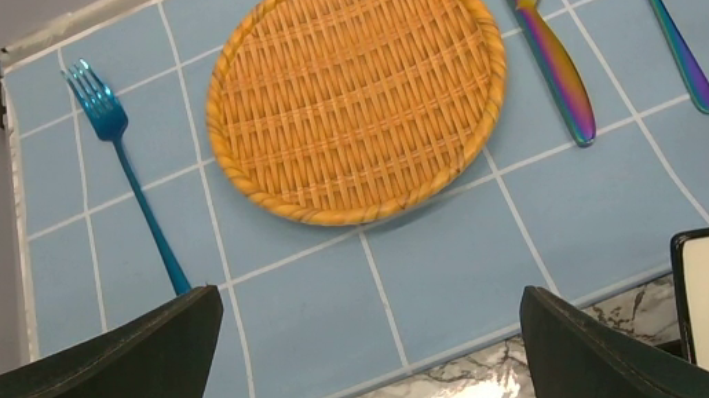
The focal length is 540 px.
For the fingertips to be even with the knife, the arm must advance 18.8 cm.
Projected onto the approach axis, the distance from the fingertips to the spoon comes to 15.9 cm.
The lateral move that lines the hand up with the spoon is 17.5 cm right.
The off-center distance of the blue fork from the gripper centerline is 18.3 cm left.
